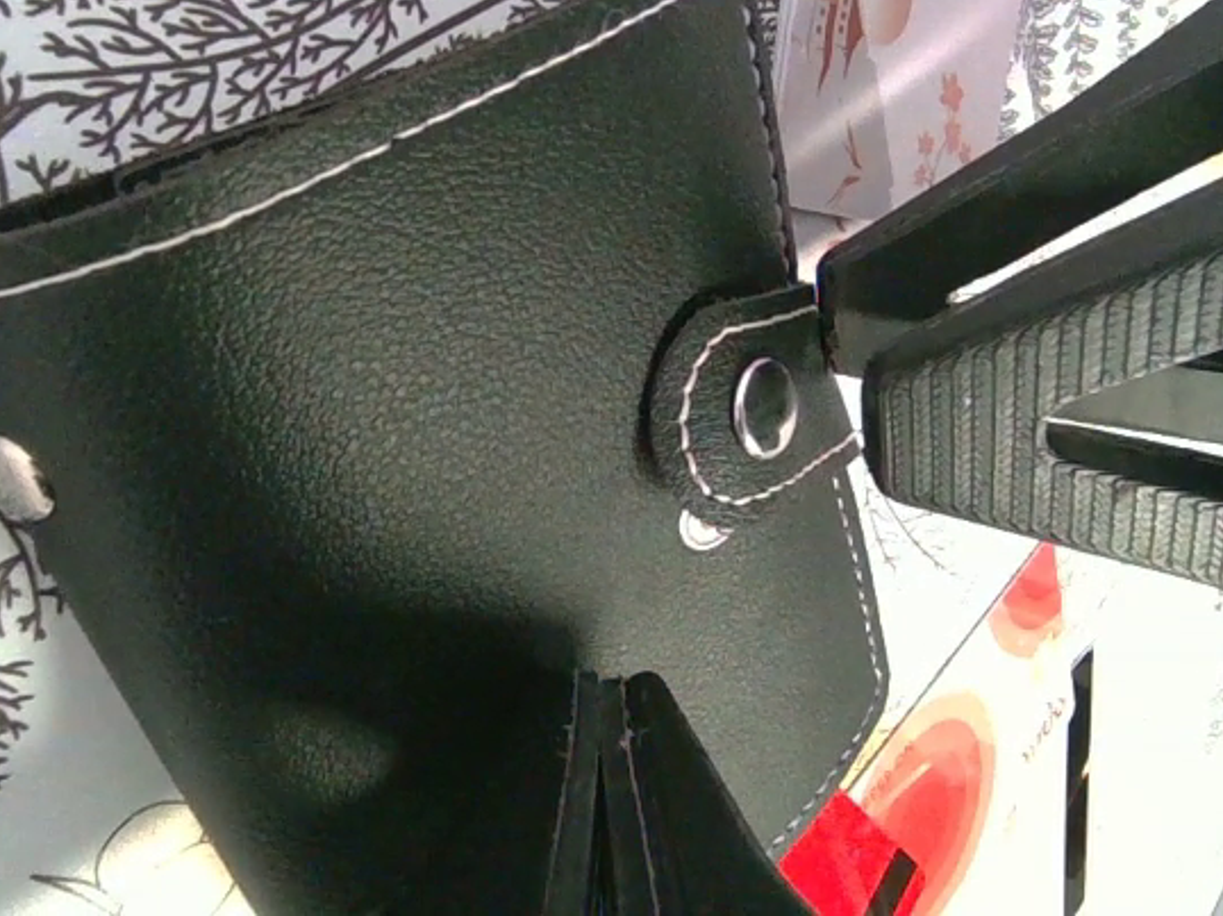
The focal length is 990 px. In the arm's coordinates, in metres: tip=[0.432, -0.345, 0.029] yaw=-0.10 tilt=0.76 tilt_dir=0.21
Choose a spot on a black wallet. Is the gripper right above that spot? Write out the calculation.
Black wallet: pixel (392, 442)
Going straight down, the gripper lands at: (494, 656)
Error right in the image ≈ -0.020 m
Error up in the image ≈ 0.032 m
Image right, in the arm's axes = (cos(yaw), sin(yaw)) = (cos(-0.10), sin(-0.10)) = (0.995, -0.100)
Image up, in the arm's axes = (-sin(yaw), cos(yaw)) = (0.100, 0.995)
Move = error right · image right + error up · image up = -0.020 · (0.995, -0.100) + 0.032 · (0.100, 0.995) = (-0.017, 0.034) m
New position = tip + move = (0.432, -0.345) + (-0.017, 0.034) = (0.415, -0.311) m
Distance to move = √((-0.017)² + 0.034²) = 0.038 m
Lined up (within 0.02 m)? 0.038 ≥ 0.02, so no
